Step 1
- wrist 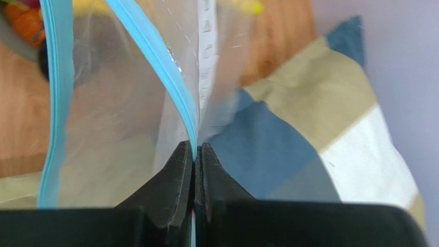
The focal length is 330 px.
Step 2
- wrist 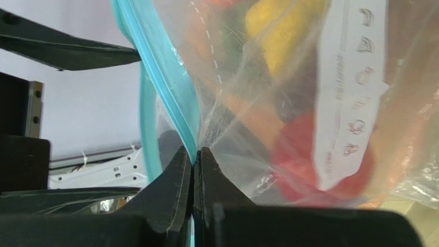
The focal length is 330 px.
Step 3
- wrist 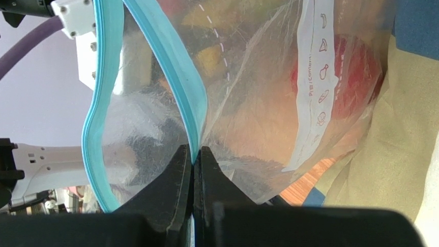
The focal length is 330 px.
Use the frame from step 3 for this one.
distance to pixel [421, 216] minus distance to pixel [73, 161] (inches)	-9.8
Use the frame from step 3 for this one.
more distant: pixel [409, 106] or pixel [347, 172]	pixel [347, 172]
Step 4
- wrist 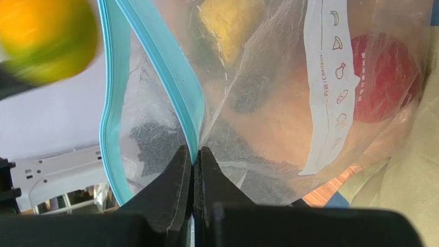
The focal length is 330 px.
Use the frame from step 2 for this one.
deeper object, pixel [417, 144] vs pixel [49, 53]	pixel [417, 144]
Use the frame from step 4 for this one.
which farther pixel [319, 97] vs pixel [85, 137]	pixel [85, 137]
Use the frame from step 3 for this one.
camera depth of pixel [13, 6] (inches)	9.8
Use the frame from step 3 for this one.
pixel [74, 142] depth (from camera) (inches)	33.4
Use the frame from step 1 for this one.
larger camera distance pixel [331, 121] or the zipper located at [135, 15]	pixel [331, 121]
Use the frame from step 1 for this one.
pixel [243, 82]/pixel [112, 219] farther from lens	pixel [243, 82]
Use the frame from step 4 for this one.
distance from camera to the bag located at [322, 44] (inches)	8.0
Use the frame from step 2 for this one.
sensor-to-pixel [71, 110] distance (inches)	30.1
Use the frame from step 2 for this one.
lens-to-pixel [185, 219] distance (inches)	2.7
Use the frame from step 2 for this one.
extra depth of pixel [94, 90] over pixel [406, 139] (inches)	18.7
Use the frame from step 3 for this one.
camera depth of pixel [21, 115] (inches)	29.1
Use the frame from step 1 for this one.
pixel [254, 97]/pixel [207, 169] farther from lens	pixel [254, 97]
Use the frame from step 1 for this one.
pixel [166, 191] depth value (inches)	3.5
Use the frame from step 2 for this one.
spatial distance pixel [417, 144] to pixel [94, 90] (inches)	26.5
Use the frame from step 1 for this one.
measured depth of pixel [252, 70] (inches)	21.9
